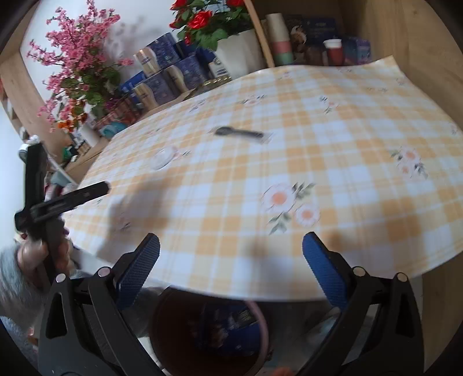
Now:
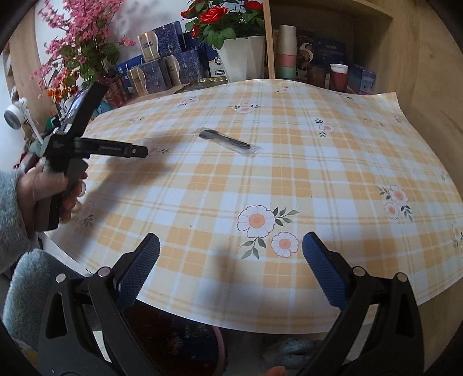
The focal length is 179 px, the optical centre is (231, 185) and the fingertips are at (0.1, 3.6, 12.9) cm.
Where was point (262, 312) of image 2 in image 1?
[293, 280]
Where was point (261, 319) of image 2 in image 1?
[293, 287]
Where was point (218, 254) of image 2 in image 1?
[248, 234]
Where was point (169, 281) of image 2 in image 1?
[207, 265]
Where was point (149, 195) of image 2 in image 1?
[179, 194]
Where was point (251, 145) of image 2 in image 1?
[263, 133]
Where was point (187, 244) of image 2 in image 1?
[219, 230]
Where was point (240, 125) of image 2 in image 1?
[250, 118]
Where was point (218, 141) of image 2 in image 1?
[233, 136]
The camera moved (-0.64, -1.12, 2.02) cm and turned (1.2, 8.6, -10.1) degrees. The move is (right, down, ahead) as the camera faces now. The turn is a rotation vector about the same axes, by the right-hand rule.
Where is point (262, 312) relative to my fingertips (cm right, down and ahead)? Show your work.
Same point in image 1: (293, 280)
Lens distortion: too large to triangulate
Depth by eye ≈ 11.9 cm
Right of the camera ≈ 2.5 cm
Down from the camera ≈ 10.6 cm
Offset = (right, down, depth) - fingertips = (2.5, 10.6, 11.9) - (0.1, 3.6, 12.9) = (2.4, 7.0, -1.0) cm
If I closed now, would that point be between the fingertips? no
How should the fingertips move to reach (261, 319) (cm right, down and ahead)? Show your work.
Same point in image 1: (293, 287)
Lens distortion: too large to triangulate
Depth by eye ≈ 11.5 cm
Right of the camera ≈ 2.4 cm
Down from the camera ≈ 11.0 cm
Offset = (right, down, depth) - fingertips = (2.4, 11.0, 11.5) - (0.1, 3.6, 12.9) = (2.3, 7.4, -1.4) cm
If I closed now, would that point be between the fingertips? no
